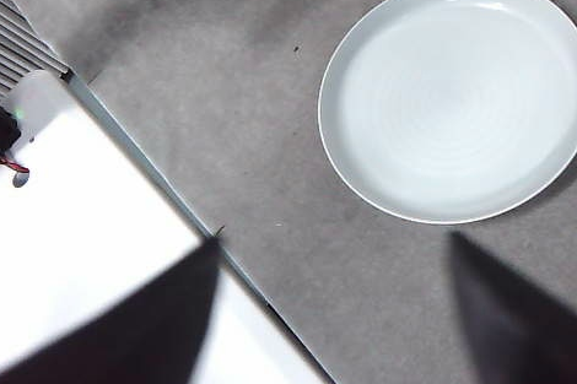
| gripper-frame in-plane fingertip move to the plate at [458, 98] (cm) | right by 8.8, down by 5.6 |
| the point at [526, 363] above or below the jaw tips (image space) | below |
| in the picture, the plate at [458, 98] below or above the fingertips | above |
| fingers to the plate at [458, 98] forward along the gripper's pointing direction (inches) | 10.4 |
